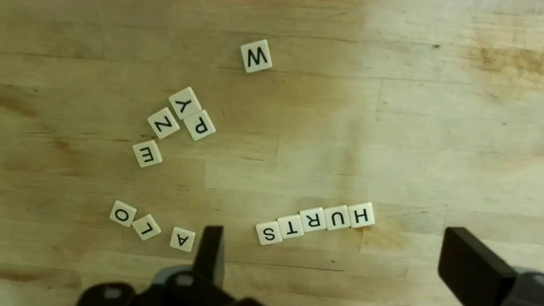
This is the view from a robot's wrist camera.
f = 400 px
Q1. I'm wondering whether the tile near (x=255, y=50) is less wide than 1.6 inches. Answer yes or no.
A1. yes

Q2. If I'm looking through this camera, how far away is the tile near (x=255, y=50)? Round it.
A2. roughly 11 inches

